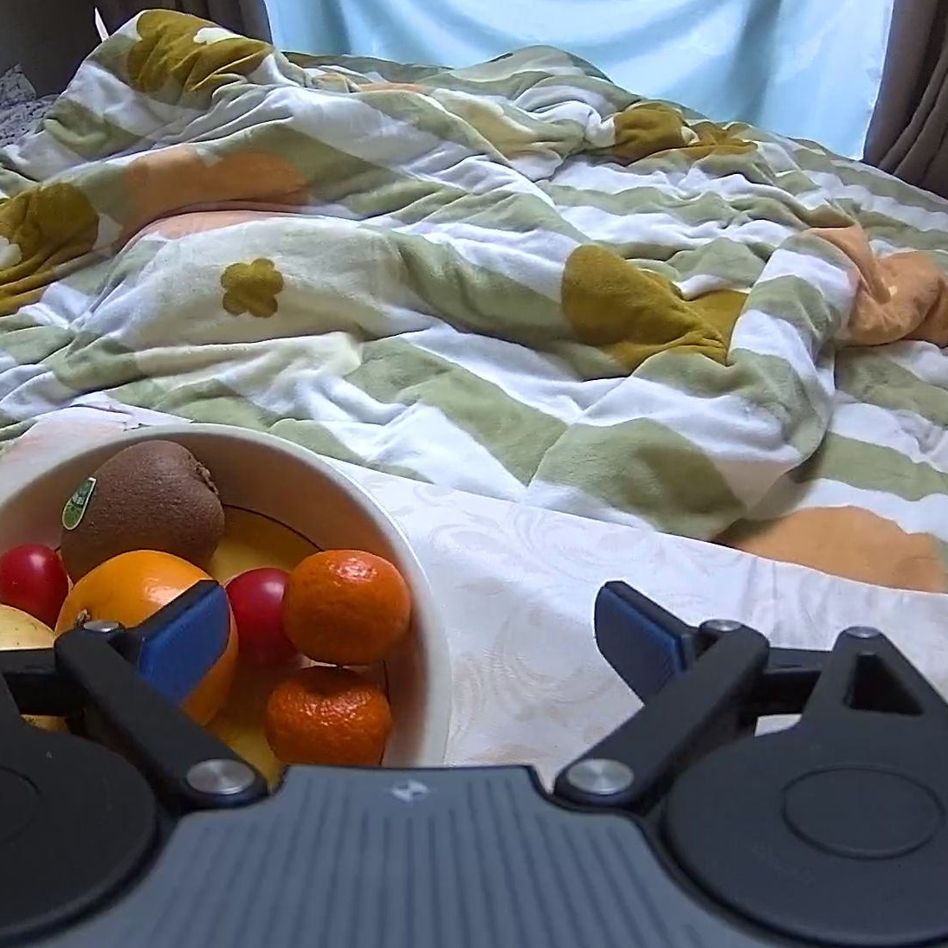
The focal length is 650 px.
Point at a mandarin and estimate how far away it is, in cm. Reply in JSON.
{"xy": [348, 602], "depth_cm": 16.6}
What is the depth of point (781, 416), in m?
0.401
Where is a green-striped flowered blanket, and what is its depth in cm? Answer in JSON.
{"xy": [512, 278], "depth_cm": 55.7}
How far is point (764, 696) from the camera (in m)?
0.080
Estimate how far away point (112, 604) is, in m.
0.151
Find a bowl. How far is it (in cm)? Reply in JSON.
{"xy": [267, 477], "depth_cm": 22.3}
